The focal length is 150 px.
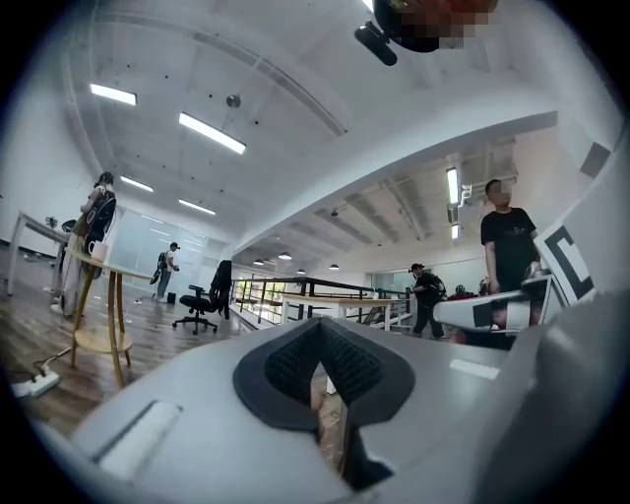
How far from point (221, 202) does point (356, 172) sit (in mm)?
14091

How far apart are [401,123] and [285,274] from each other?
19.741 meters

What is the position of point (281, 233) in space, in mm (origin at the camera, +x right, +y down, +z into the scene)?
(-5263, -1868, 17869)

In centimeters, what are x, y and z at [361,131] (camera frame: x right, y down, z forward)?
(169.8, -524.5, 548.6)

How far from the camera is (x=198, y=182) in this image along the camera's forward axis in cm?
1041.7

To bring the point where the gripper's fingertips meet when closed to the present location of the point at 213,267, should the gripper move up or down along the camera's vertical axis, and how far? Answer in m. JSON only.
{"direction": "down", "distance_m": 2.035}

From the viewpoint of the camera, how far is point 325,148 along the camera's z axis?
7161mm

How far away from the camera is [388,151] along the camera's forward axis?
4.359m

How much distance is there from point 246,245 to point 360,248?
15102 mm

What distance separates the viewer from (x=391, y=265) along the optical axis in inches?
706.18

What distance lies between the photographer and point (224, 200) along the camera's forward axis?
41.990 feet

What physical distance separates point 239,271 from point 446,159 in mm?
22718

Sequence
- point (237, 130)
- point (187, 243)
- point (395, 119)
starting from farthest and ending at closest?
point (187, 243)
point (237, 130)
point (395, 119)

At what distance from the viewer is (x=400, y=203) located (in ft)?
34.756

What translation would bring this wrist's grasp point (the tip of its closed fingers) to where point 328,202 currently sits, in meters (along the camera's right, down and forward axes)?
(0.206, -2.156, 6.386)

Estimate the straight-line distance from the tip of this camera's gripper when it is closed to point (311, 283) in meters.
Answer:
5.906

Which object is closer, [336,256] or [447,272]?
[447,272]

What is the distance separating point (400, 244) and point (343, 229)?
7.892 meters

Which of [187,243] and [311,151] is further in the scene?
[187,243]

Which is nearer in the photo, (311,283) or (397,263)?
(311,283)

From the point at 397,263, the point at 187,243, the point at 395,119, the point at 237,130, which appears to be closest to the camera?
the point at 395,119

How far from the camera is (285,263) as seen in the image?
20285 mm

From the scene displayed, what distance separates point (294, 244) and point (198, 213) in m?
12.314

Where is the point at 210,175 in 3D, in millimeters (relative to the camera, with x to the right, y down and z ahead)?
(-9464, -6117, 9864)

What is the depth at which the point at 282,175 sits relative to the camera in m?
10.201

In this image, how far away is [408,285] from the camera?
1599.2 centimetres

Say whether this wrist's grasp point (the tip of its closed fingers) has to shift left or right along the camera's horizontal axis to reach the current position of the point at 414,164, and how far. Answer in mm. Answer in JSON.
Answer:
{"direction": "right", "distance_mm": 2997}
